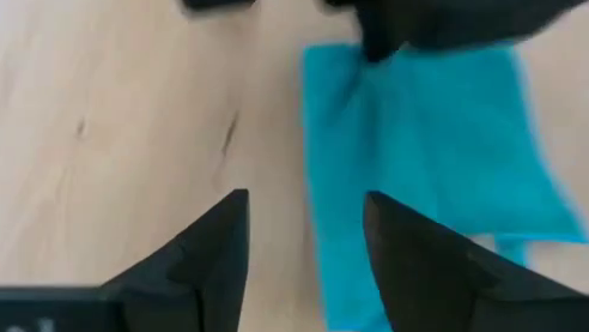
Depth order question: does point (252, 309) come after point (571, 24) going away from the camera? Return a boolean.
False
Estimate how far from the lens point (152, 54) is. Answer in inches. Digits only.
9.4
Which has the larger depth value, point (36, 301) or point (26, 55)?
point (26, 55)
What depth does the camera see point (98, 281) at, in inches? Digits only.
8.0
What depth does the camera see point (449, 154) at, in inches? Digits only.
9.2
